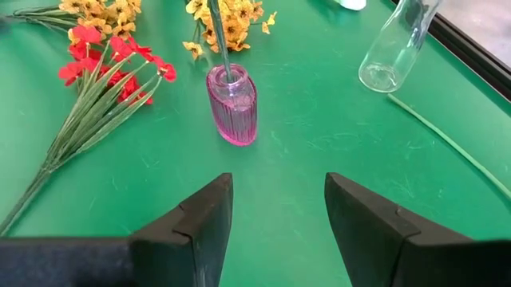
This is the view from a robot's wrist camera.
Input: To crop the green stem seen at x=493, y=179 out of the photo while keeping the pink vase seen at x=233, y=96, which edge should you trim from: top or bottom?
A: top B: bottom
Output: B
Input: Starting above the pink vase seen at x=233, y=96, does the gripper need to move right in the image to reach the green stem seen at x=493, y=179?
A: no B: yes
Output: B
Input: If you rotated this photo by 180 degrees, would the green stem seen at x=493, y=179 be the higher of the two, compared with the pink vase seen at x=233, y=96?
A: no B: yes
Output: B
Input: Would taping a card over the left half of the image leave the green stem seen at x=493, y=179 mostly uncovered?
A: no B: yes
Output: B
